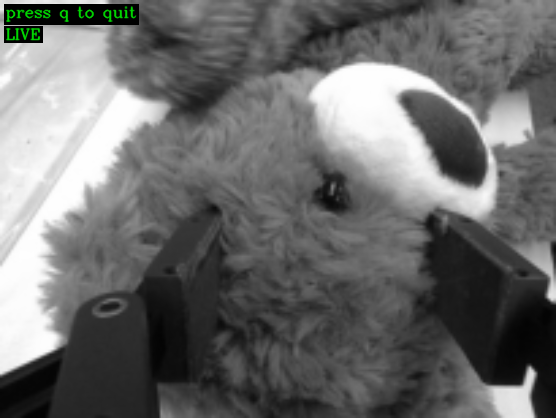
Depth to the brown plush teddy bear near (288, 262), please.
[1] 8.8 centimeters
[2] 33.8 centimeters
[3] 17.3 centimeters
1
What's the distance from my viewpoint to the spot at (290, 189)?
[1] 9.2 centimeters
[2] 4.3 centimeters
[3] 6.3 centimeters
1
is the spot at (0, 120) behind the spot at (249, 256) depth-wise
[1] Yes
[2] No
1
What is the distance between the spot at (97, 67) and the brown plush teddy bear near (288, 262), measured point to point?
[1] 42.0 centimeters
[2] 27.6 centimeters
2
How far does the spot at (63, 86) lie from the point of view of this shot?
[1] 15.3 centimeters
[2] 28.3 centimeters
2
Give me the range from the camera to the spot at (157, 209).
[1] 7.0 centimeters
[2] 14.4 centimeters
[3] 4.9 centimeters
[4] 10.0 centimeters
4
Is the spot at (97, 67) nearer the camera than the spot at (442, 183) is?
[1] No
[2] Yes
1
